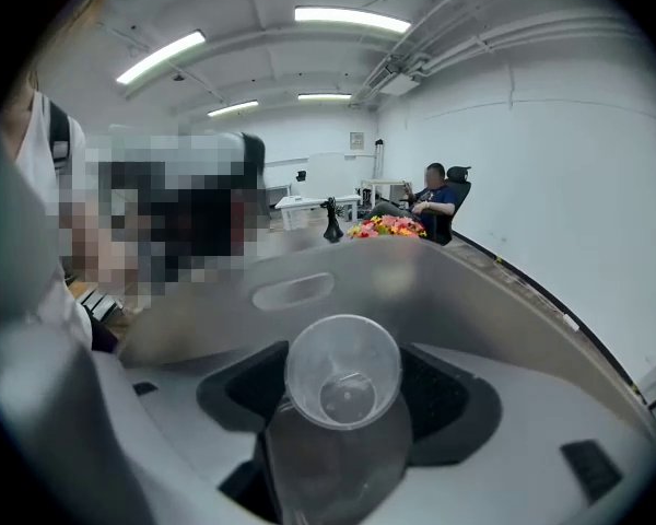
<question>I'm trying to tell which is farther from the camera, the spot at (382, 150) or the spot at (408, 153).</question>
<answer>The spot at (382, 150)</answer>
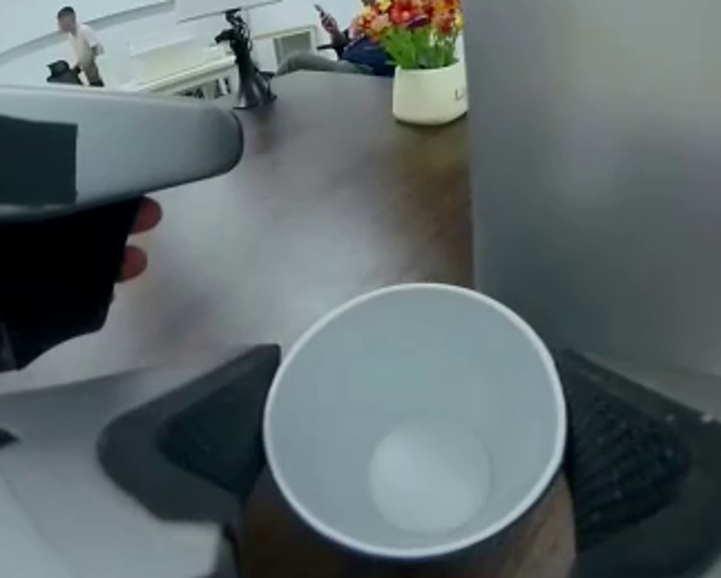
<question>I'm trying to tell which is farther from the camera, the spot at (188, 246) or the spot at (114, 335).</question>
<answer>The spot at (188, 246)</answer>
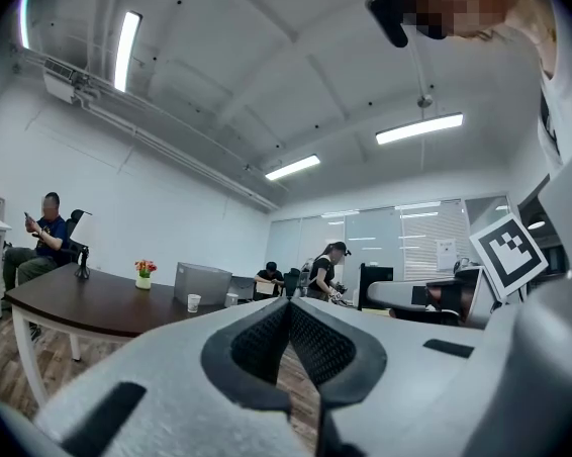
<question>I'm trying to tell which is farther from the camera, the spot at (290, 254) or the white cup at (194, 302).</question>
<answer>The spot at (290, 254)</answer>
